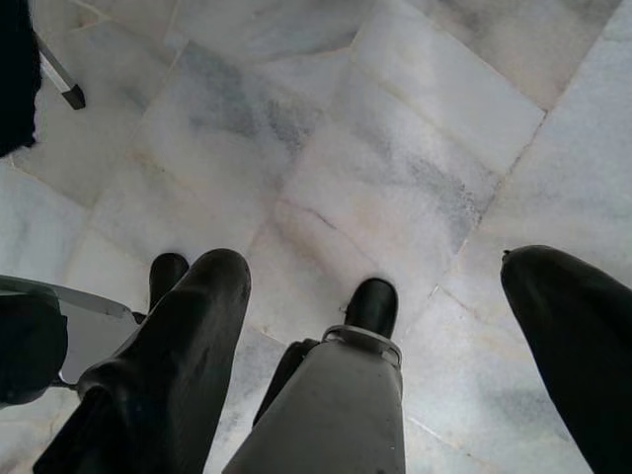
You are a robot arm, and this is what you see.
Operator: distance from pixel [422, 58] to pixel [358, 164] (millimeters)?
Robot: 186 mm.
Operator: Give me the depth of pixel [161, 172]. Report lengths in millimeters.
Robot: 643 mm.
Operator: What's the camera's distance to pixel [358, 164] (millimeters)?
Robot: 608 mm.
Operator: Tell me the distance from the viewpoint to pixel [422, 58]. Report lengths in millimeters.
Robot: 599 mm.
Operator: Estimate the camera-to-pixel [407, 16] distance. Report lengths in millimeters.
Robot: 602 mm.
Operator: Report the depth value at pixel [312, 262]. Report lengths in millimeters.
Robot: 614 mm.
